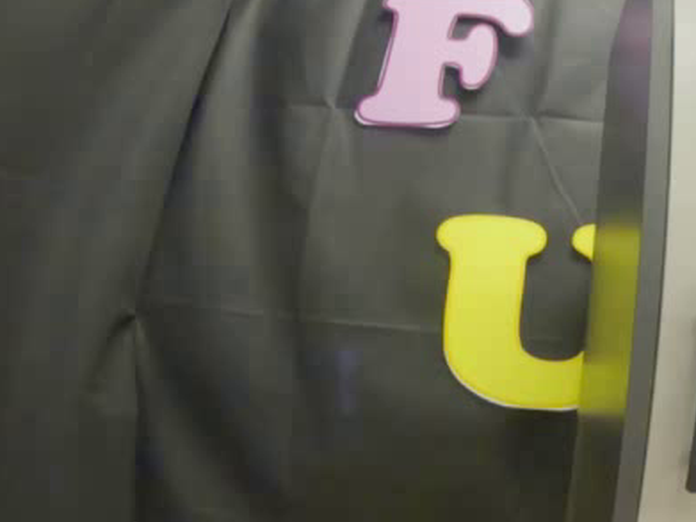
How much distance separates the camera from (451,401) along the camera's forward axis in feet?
3.057

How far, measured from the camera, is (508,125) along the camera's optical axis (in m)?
1.018

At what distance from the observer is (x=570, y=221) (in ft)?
3.010

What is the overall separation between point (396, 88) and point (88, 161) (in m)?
0.637

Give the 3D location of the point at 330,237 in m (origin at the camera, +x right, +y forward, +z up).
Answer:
(-0.035, 1.068, 0.048)

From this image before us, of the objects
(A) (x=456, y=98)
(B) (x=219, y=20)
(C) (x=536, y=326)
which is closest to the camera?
(C) (x=536, y=326)

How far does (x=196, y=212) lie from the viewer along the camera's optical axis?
116.9 centimetres

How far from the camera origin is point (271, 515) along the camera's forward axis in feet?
3.386

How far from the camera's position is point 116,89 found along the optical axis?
3.467 feet

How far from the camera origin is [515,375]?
35.19 inches

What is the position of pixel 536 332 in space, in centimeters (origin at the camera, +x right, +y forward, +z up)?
(31.3, 90.8, -13.7)

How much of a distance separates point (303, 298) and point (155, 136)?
1.650 ft

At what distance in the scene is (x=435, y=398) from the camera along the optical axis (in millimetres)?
943

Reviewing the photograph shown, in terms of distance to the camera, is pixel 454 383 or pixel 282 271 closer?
pixel 454 383

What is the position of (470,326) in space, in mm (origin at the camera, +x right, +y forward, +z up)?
(205, 937, -126)

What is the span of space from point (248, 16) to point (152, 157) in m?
0.454

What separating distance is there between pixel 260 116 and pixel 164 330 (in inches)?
20.89

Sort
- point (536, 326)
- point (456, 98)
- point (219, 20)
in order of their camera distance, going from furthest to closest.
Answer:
point (219, 20) → point (456, 98) → point (536, 326)

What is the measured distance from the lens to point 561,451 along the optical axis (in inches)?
33.46

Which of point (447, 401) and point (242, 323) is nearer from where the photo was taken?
point (447, 401)

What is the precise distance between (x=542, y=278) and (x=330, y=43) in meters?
0.741

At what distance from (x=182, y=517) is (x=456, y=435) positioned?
0.655 metres
